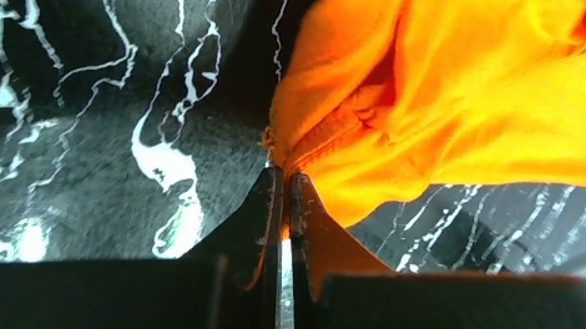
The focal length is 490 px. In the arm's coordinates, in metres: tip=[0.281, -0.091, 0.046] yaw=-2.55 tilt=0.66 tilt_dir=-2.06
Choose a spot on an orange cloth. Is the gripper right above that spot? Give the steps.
Orange cloth: pixel (501, 36)
Going straight down, the gripper lands at: (231, 128)
Offset right in the picture ≈ 0.133 m
Offset up in the picture ≈ 0.012 m
Picture right, in the arm's axes = (cos(yaw), sin(yaw)) = (cos(-2.55), sin(-2.55)) = (-0.830, -0.558)
Picture up, in the arm's axes = (-sin(yaw), cos(yaw)) = (0.558, -0.830)
Move = offset right × picture right + offset up × picture up = 0.133 × (-0.830, -0.558) + 0.012 × (0.558, -0.830) = (-0.104, -0.084) m
New position = tip + move = (0.281, -0.091) + (-0.104, -0.084) = (0.177, -0.175) m
Length of the move = √((-0.104)² + (-0.084)²) = 0.134 m
Lined up (within 0.02 m)? 0.134 ≥ 0.02, so no
